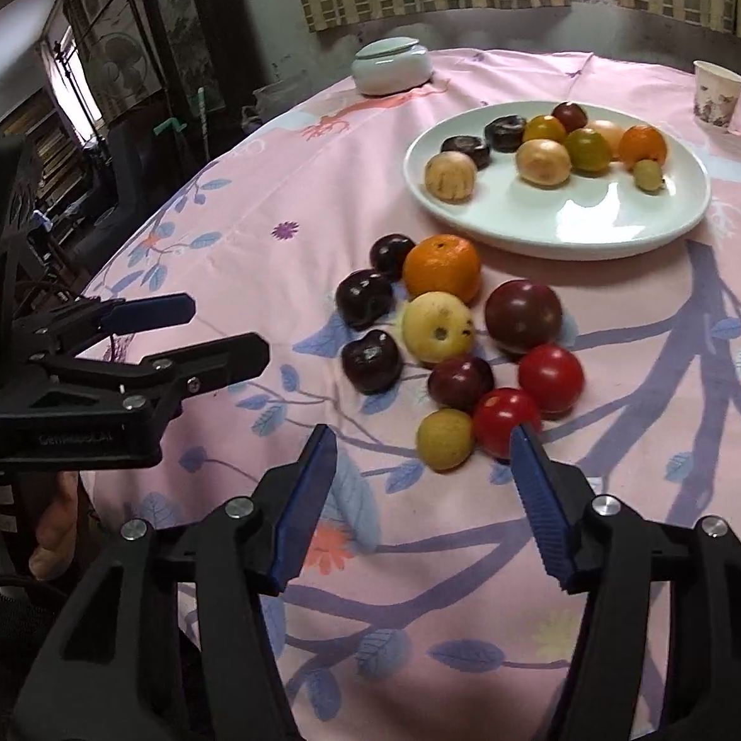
Moving a pointer leftward across the image, is the paper cup reached after the small yellow fruit at pixel [444, 439]?
Answer:
no
Adding atmospheric haze in post, where far objects fade toward gray, which of the pale green lidded jar or the paper cup would fade more toward gray?
Answer:
the pale green lidded jar
Suppose scene points in front of the lens get negative z values. Which object's z is the maximum of the two, the small yellow fruit at pixel [444, 439] or the paper cup?
Answer:
the small yellow fruit
A horizontal line sweeps down the photo from the top edge. Which of the yellow apple or the pale green lidded jar does it touch first?
Answer:
the pale green lidded jar
To bring the small yellow fruit at pixel [444, 439] into the middle of the view after focusing on the paper cup, should I tell the operator to pan right or left?
Answer:
left
If a level laser beam moves downward across the image from its top, which of the paper cup or the small yellow fruit at pixel [444, 439] does it cross first?
Answer:
the paper cup
